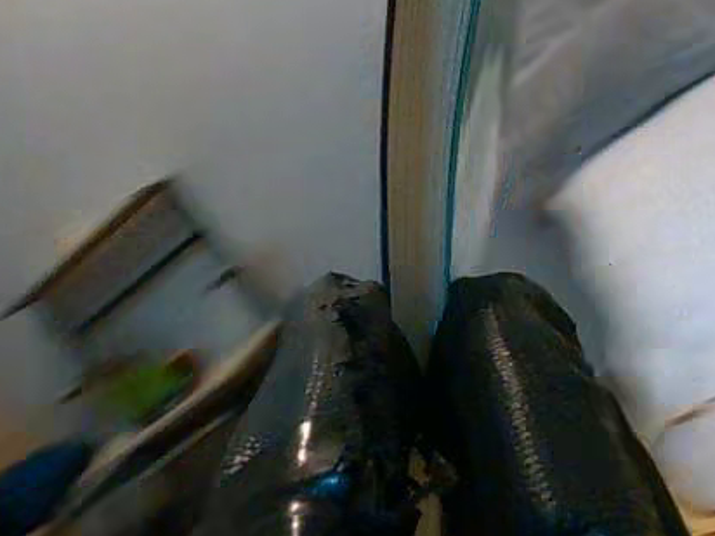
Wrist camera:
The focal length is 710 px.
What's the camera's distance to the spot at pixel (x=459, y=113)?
Roughly 0.073 m.
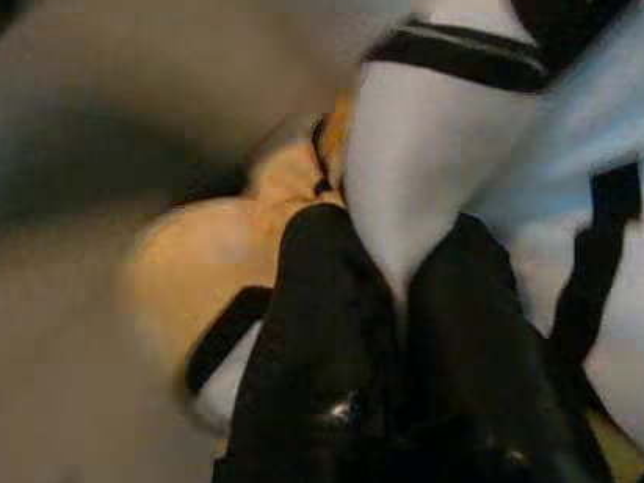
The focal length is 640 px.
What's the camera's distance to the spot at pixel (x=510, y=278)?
Roughly 0.071 m.
